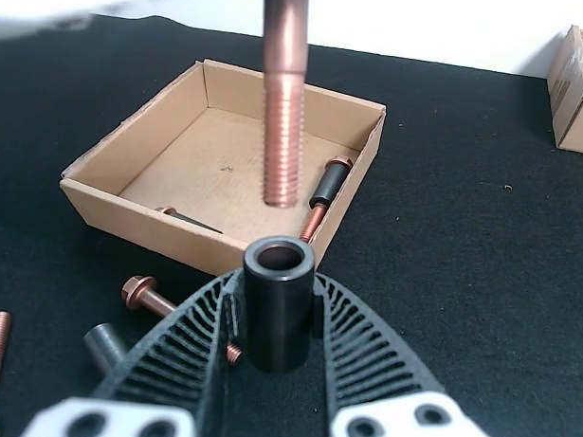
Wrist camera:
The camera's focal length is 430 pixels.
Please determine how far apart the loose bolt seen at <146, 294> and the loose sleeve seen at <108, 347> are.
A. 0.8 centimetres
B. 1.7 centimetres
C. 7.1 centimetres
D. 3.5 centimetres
D.
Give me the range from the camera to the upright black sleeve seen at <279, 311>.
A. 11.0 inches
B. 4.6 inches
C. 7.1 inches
B.
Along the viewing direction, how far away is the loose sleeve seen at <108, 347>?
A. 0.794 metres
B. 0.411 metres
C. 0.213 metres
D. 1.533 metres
C.
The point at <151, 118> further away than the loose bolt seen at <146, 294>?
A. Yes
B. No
A.
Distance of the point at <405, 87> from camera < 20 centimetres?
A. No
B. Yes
A.
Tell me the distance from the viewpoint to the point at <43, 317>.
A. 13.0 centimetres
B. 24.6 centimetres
B.
